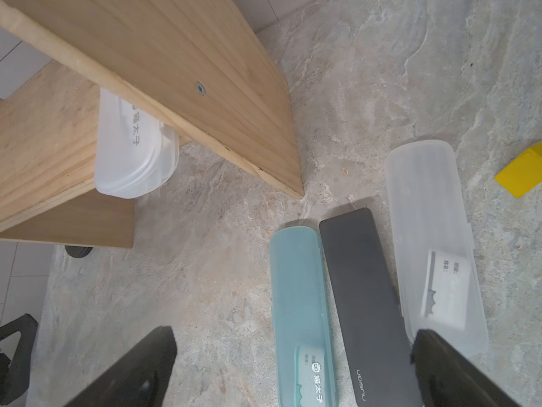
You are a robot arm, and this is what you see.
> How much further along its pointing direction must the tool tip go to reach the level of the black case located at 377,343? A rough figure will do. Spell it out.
Five inches
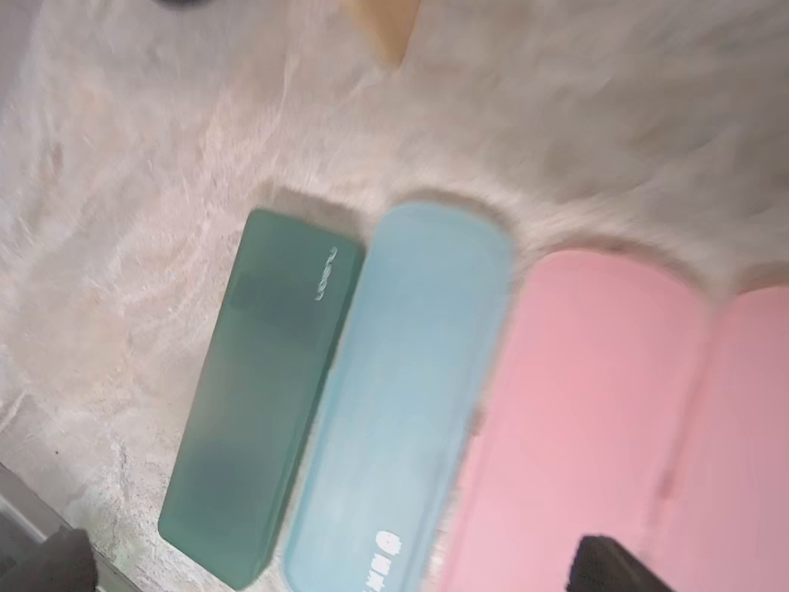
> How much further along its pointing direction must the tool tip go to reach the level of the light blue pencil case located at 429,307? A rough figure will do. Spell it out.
Seven inches
